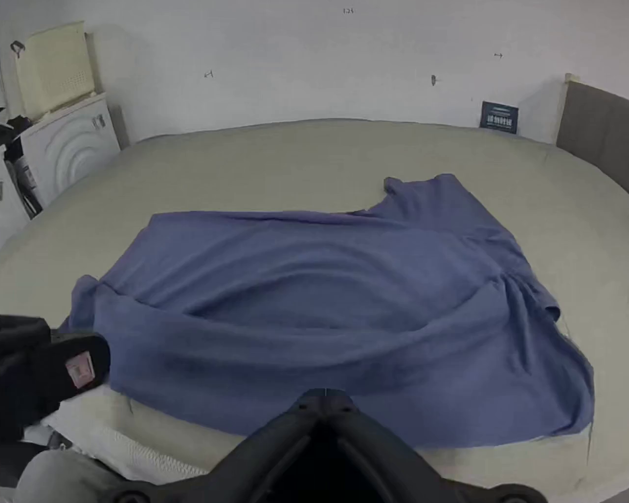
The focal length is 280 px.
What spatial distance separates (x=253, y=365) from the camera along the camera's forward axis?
227mm

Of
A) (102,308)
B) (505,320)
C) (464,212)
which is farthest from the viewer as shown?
(464,212)

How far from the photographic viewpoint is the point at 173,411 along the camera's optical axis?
21.0cm

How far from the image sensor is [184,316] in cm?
26.8

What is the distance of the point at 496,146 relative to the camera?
0.740 metres

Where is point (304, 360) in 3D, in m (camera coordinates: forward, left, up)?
(0.222, 0.009, -0.092)

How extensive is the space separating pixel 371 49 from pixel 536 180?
0.799 metres

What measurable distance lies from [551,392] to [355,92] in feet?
3.812

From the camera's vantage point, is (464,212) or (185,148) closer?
(464,212)

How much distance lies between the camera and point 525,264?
0.308 m

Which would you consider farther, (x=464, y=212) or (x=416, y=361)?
(x=464, y=212)

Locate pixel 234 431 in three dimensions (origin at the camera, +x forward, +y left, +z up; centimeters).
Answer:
(19.6, 7.0, -15.0)

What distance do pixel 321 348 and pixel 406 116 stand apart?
1.110 meters

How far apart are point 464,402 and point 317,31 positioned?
4.078ft

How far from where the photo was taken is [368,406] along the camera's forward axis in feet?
0.631

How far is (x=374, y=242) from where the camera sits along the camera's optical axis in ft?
1.189

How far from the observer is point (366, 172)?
1.888ft

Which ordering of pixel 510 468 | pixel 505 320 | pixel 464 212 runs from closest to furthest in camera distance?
pixel 510 468, pixel 505 320, pixel 464 212

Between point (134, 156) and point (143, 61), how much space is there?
571 mm

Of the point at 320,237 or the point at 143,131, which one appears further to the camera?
the point at 143,131

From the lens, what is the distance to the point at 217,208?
509 millimetres

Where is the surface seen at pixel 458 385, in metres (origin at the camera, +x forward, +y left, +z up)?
(0.207, -0.128, -0.118)

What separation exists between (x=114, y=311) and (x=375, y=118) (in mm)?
1130
